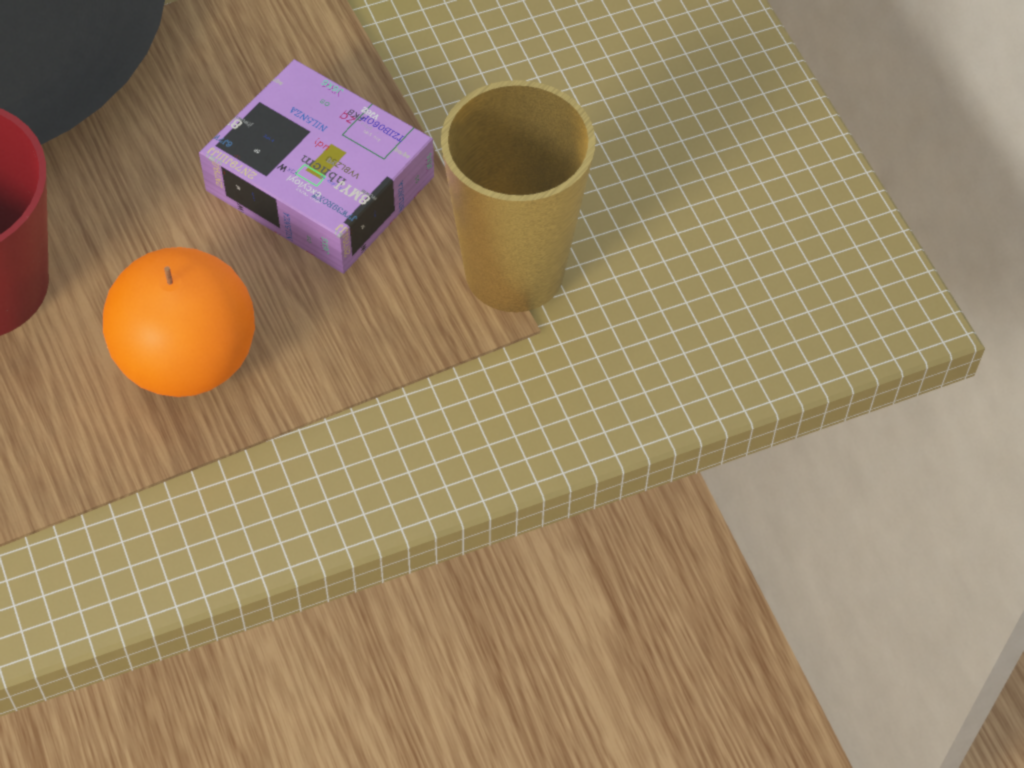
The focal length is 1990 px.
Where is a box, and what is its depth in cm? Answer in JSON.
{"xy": [318, 165], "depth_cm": 92.5}
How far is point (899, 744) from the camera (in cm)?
150.7
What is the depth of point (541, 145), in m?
0.89
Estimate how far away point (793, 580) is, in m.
1.62
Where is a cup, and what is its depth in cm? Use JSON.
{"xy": [516, 159], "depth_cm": 90.1}
